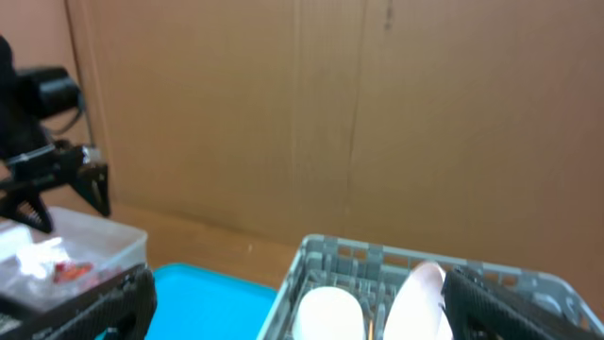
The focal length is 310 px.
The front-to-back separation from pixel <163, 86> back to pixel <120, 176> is 6.6 in.
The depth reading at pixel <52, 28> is 34.5 in.
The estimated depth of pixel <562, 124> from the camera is 21.5 in.
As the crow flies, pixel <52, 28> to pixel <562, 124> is 50.2 in.
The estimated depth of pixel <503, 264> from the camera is 25.5 in.
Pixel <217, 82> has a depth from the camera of 30.4 in.
